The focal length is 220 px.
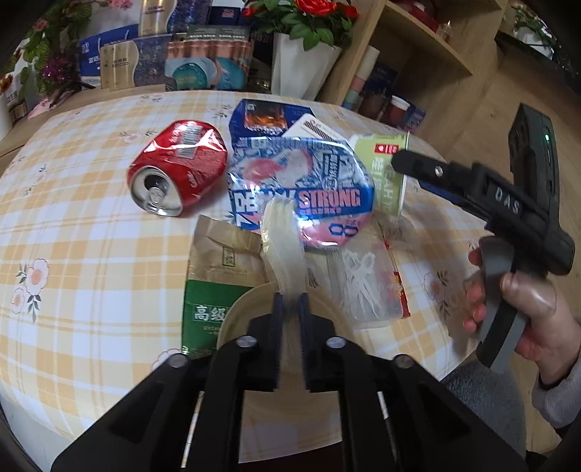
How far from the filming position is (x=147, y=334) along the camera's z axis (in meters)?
0.122

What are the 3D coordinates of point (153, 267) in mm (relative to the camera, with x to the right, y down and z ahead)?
(-106, 20, 151)

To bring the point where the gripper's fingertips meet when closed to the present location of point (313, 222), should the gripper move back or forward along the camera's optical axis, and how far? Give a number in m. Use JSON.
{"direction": "forward", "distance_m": 0.041}

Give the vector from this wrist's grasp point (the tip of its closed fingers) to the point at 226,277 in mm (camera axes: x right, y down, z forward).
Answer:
(-41, -11, 12)

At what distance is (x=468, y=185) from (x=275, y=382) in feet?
0.468

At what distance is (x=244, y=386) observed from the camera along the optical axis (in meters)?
0.064

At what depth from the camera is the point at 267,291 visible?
13.1cm

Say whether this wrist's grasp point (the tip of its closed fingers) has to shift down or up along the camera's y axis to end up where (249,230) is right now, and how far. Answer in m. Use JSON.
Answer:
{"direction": "up", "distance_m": 0.044}

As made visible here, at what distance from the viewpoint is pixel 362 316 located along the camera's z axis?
0.173 meters

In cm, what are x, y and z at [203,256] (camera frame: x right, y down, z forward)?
(-5.8, 1.0, 14.6)

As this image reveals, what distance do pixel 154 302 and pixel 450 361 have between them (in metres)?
0.293

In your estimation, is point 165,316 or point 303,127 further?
point 303,127

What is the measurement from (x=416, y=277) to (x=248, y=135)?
0.270 meters

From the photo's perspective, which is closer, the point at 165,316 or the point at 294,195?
the point at 165,316

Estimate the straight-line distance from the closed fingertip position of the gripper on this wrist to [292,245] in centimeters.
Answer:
3.2

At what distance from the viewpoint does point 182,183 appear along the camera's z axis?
15.2 centimetres

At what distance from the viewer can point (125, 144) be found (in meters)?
0.225

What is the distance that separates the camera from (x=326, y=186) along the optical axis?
0.167 m

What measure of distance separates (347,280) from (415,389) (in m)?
0.137

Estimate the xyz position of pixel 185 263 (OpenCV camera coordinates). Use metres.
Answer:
(-0.082, 0.018, 0.162)

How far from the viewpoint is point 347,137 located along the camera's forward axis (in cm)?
38.5

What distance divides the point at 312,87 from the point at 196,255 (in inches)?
21.03

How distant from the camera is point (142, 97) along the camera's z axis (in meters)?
0.322

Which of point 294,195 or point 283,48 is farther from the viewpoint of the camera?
point 283,48

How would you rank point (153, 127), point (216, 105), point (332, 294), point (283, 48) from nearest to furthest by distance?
point (332, 294) < point (153, 127) < point (216, 105) < point (283, 48)

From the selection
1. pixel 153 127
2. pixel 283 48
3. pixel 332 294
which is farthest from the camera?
pixel 283 48

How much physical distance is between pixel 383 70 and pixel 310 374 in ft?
3.205
